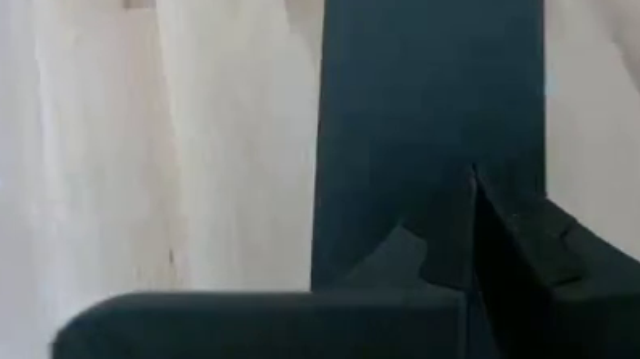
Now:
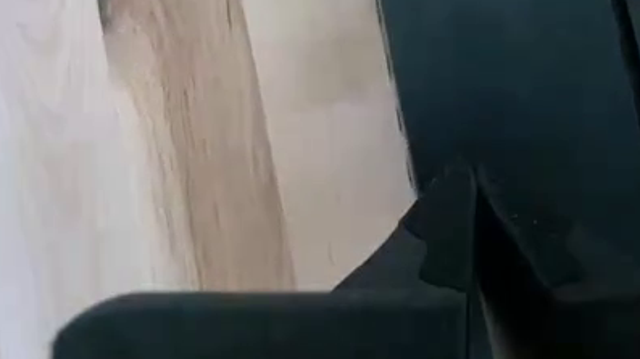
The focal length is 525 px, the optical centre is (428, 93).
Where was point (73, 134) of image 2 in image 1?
[256, 73]
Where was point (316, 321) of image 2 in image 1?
on the gripper
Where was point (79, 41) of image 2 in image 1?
out of view
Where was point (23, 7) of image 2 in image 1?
out of view
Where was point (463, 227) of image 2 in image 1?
on the gripper
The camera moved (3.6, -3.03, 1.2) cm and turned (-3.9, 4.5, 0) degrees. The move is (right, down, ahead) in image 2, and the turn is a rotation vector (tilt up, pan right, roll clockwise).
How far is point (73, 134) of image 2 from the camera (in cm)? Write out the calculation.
In image 1: (256, 73)
Lens distortion: small
With the camera's turn undone = (256, 73) rotated by (3.9, -4.5, 0) degrees = (208, 36)
Shift in x = 208 - 73 = 135 px
Pixels from centre = 208 - 428 = -220 px
Depth = (focal length · move right - pixels from centre · move ahead) / shift = (525 · 3.6 - (-220) · 1.2) / 135 = (1890 - (-264)) / 135 = 2154 / 135 = 16.0 cm
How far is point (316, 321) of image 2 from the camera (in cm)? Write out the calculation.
In image 1: it moves with the camera, so can't triangulate
Estimated depth ≈ 3.5 cm
